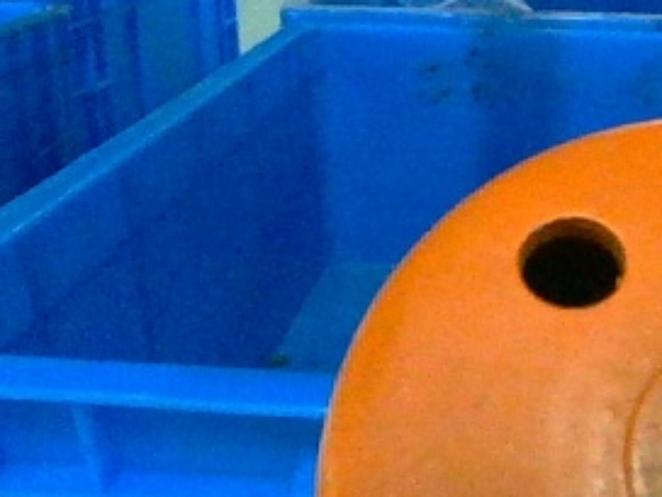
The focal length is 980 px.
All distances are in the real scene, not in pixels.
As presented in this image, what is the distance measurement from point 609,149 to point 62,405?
157 mm

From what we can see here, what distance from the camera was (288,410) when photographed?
196 millimetres

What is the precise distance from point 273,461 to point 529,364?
0.143 meters

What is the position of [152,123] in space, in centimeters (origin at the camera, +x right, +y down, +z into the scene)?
(-6.6, -4.8, 39.3)

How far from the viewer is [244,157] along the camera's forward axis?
484 mm

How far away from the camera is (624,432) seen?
0.228ft

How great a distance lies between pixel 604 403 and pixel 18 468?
180 millimetres

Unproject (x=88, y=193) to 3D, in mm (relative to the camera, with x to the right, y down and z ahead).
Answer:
(-75, -17, 331)

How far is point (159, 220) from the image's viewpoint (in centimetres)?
38.7

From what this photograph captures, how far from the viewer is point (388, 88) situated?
0.597 metres

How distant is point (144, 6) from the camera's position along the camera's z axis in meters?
0.856

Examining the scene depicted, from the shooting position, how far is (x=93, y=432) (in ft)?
0.696

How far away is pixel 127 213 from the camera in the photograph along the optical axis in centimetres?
36.0

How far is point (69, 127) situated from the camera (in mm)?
673

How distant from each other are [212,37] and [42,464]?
829 mm

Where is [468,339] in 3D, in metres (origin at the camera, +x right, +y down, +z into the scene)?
(0.011, 0.007, 0.078)
